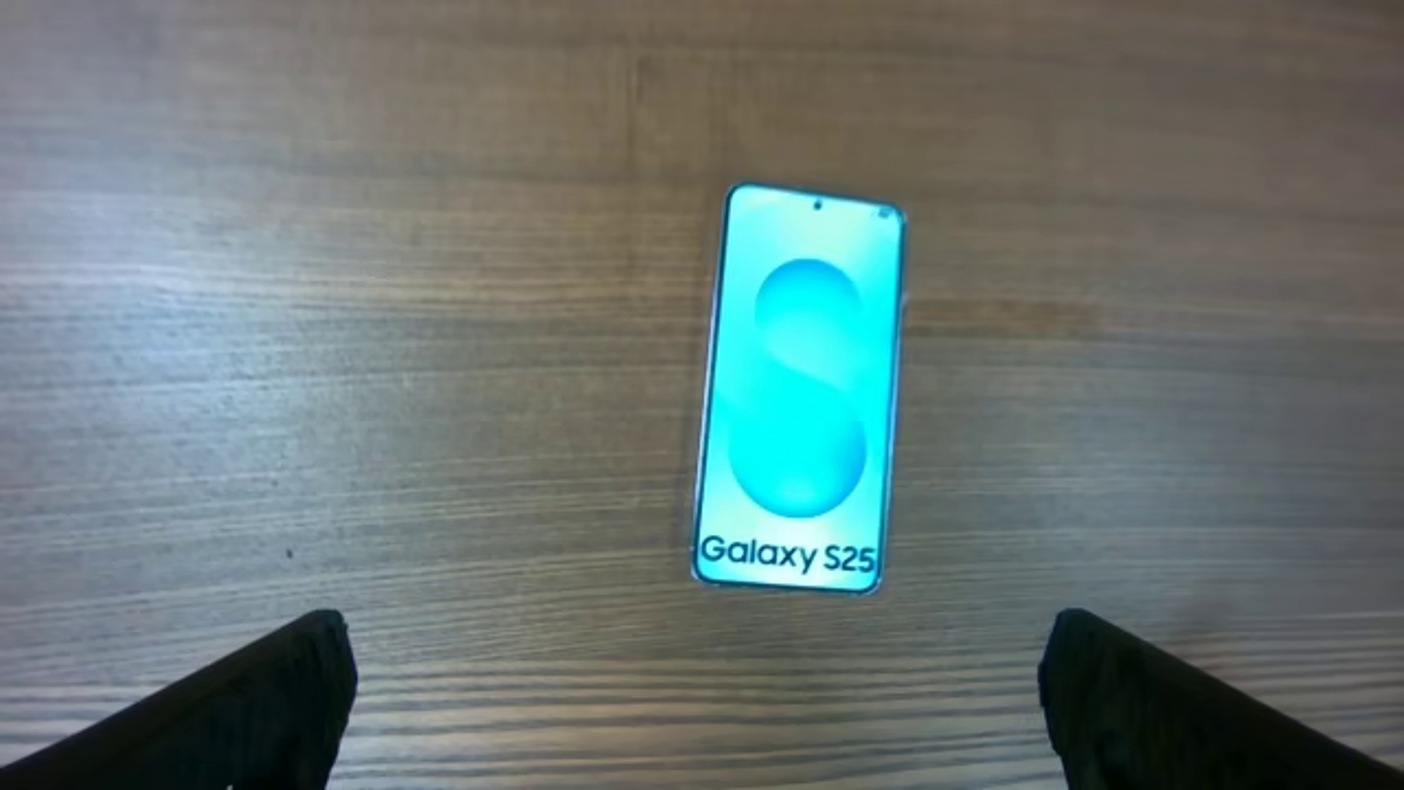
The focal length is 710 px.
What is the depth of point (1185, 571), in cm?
28.8
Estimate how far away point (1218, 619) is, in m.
0.289
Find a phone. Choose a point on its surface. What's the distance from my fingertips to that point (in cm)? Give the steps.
Where the fingertips would meet: pixel (696, 648), depth ≈ 9.5 cm
Phone: pixel (806, 303), depth ≈ 26.3 cm
Forward = object depth - fingertip depth = 26.3 - 9.5 = 16.8 cm
Right of the fingertips ≈ 3.9 cm
Down from the fingertips ≈ -6.8 cm
Straight-line distance = √(forward² + right² + down²) = √(16.8² + 3.9² + (-6.8)²) = 18.5 cm
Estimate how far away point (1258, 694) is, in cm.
28.9
